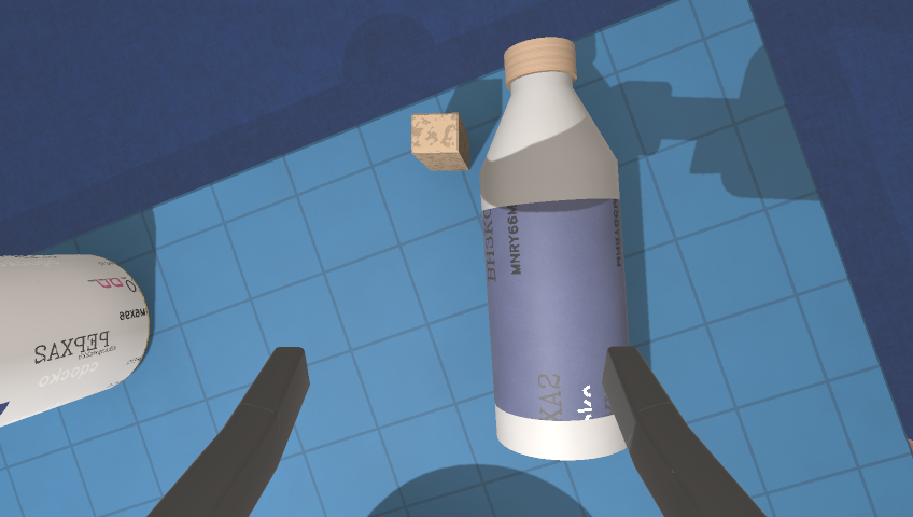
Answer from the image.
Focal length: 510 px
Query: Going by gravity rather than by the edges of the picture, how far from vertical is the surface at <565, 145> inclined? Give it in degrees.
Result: 61
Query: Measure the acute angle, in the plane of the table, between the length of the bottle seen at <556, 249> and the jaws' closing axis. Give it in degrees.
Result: 86
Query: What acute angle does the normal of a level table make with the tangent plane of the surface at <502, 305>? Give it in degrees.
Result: 39
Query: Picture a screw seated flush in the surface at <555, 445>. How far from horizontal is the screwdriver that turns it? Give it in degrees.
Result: 79
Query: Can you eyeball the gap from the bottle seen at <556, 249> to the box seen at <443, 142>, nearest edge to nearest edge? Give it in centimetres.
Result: 0.8
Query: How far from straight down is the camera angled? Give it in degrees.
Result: 7
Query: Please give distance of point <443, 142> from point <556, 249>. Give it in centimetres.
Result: 6.1
